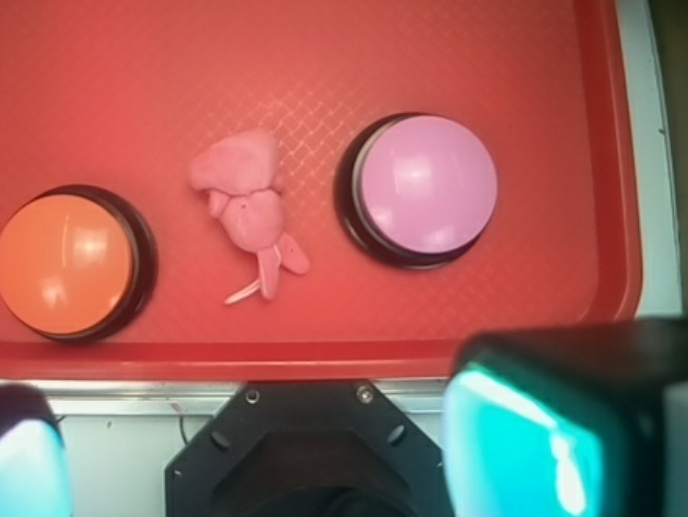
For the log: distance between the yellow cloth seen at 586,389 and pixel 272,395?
I can't answer that: there isn't a yellow cloth in the photo.
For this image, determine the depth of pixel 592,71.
32.3 cm
